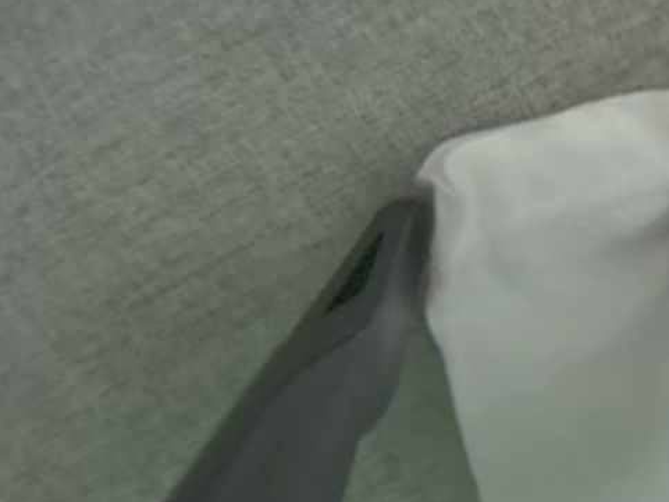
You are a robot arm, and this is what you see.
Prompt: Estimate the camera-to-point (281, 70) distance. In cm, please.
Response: 10.5 cm

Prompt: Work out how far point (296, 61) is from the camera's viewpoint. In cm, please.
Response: 10.4 cm

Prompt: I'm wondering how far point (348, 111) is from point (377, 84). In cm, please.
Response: 0.6 cm

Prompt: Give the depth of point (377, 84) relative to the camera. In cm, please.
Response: 10.1 cm

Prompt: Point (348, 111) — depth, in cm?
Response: 10.3 cm

